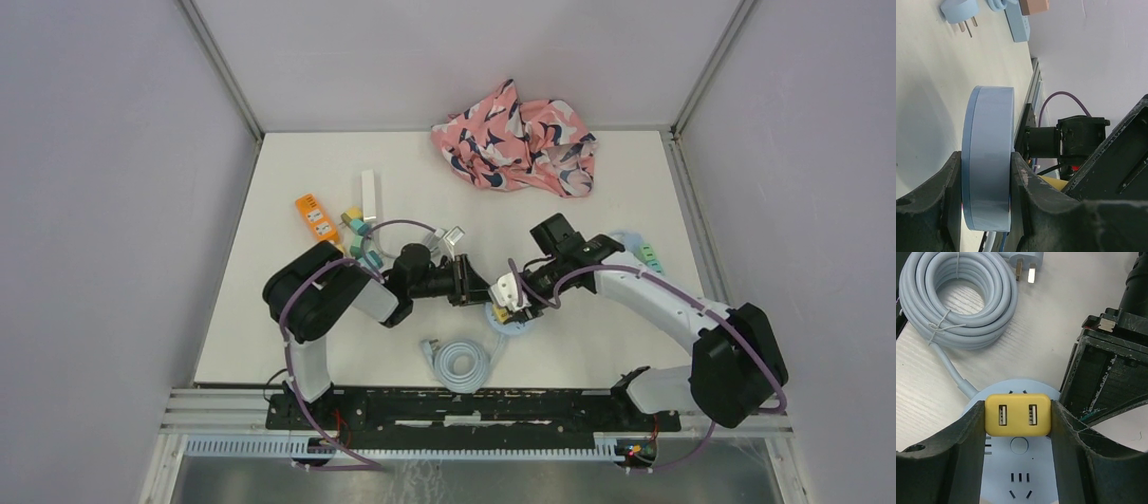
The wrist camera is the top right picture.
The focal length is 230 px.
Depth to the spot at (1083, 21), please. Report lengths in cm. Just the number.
60.0
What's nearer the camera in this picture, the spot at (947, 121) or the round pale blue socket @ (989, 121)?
round pale blue socket @ (989, 121)
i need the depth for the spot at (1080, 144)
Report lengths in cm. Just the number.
40.4
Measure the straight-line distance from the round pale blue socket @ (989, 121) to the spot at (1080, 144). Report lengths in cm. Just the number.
30.2
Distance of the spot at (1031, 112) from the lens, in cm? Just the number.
52.8
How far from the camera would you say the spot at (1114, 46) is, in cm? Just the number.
63.1
